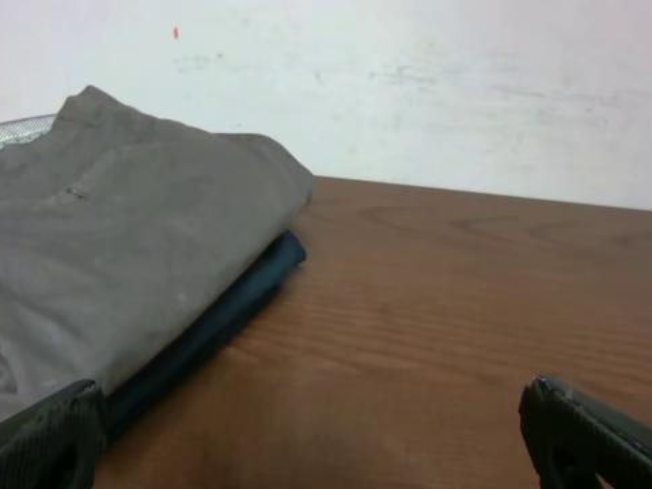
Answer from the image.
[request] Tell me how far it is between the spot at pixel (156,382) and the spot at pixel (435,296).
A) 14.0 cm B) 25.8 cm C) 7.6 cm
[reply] B
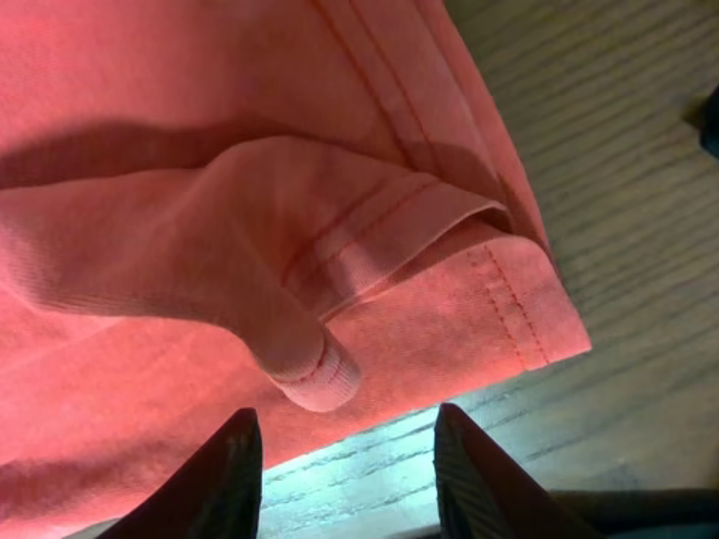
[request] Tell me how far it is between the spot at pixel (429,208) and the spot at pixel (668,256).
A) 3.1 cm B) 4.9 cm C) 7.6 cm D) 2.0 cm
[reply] C
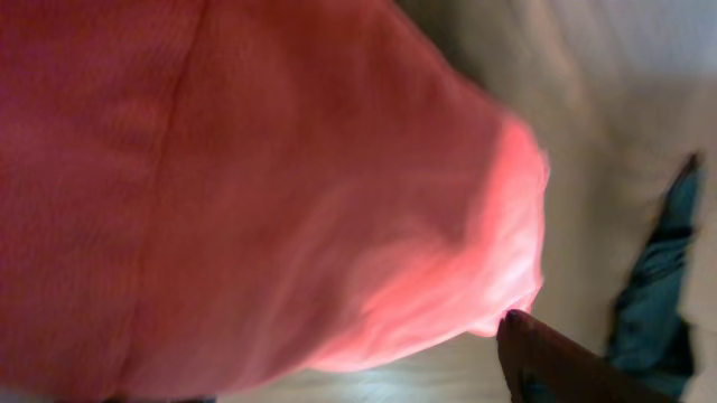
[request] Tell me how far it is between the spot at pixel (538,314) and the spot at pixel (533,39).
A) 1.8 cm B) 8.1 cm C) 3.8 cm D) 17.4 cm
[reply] D
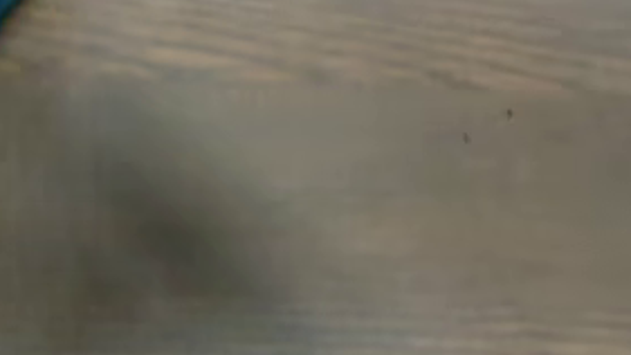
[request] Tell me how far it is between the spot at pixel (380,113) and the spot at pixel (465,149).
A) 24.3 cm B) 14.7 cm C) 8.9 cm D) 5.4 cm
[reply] D
